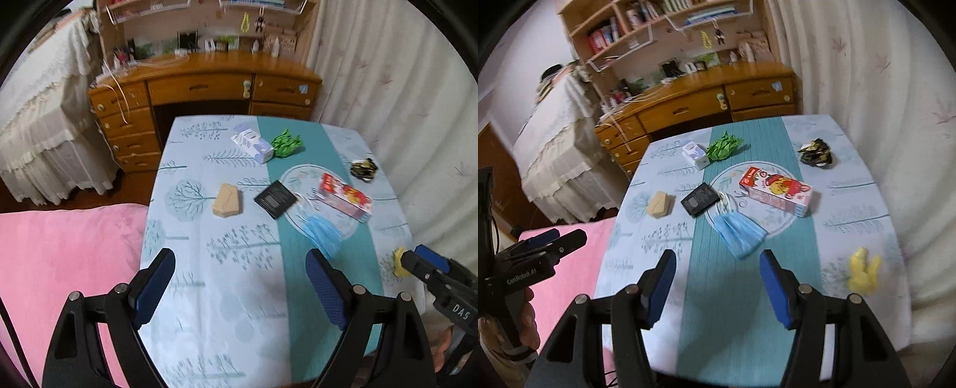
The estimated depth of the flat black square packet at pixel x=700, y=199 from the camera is 0.380m.
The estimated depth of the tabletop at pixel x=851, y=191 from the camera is 0.302m.
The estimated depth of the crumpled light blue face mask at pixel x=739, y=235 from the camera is 0.302m.
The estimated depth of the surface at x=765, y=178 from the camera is 0.330m.
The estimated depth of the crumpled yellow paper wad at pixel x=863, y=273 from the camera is 0.180m.
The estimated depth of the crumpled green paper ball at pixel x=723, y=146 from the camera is 0.430m.
